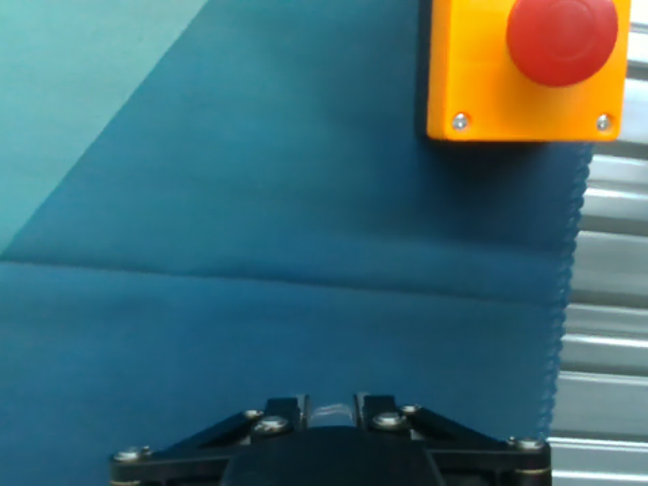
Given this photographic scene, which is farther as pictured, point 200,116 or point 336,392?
point 336,392

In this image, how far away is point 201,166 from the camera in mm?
314

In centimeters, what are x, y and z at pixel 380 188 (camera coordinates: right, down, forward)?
(3.0, -2.9, 31.9)

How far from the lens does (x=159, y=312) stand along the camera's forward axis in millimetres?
326

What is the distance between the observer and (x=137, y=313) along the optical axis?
326 mm

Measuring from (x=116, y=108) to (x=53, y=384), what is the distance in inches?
5.88

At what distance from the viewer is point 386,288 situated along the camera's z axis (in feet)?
1.078

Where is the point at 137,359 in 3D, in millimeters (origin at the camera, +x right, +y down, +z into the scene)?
(-100, 62, 330)

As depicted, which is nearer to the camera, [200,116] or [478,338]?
[200,116]

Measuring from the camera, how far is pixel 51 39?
30.1cm

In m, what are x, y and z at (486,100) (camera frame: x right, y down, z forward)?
(0.067, -0.059, 0.251)

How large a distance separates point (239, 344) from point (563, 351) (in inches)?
7.10

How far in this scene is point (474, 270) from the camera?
1.079 feet

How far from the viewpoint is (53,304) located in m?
0.323

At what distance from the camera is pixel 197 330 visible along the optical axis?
1.079ft

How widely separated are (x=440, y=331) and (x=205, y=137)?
16.2 centimetres

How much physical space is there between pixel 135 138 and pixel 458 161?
0.166 m

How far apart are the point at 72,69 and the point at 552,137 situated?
0.229 metres

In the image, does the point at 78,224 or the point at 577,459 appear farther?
the point at 577,459

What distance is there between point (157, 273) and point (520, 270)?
7.66 inches

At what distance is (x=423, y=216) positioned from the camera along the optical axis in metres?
0.323
